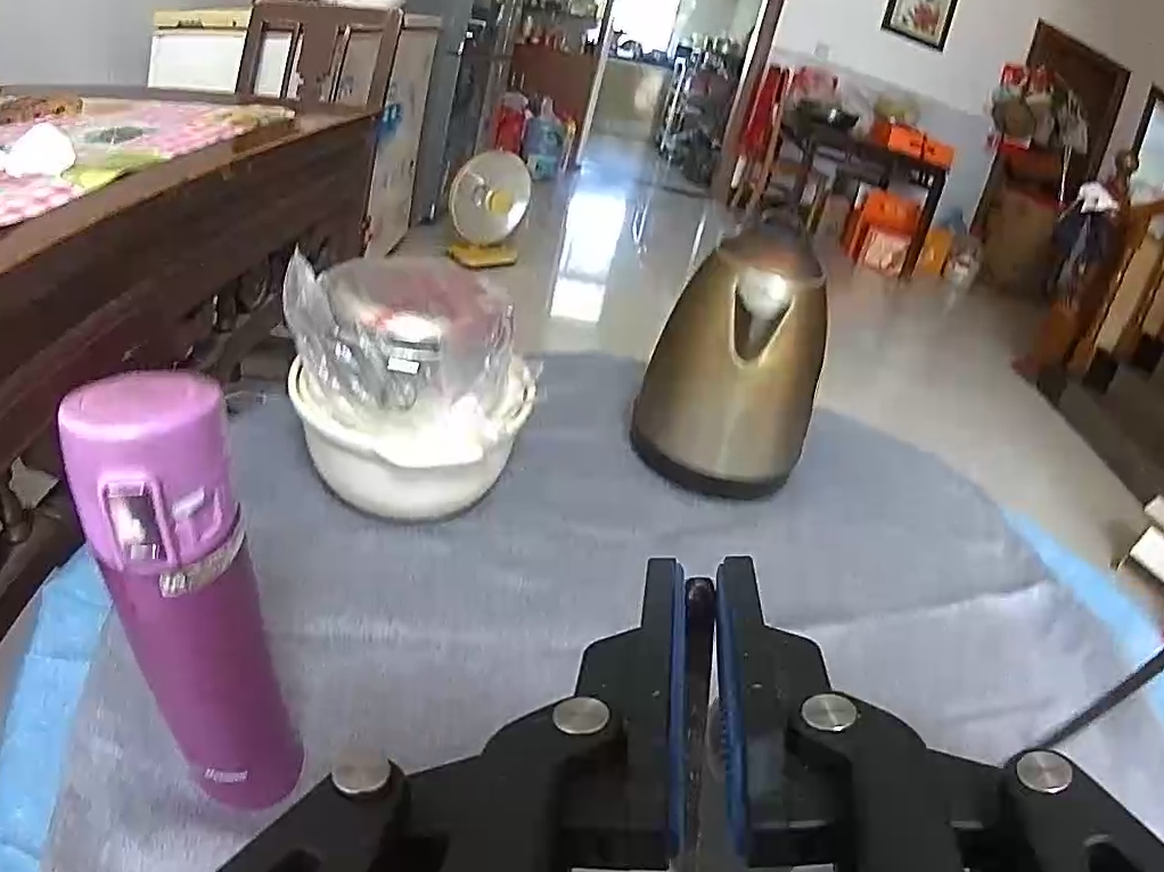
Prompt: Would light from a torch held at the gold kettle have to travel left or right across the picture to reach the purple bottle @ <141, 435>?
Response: Left.

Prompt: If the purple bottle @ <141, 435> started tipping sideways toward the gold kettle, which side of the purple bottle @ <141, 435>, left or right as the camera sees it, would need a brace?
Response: Right.

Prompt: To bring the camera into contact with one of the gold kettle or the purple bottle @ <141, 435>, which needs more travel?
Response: The gold kettle.

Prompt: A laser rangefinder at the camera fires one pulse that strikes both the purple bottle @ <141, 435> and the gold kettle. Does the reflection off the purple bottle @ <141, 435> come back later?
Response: No.

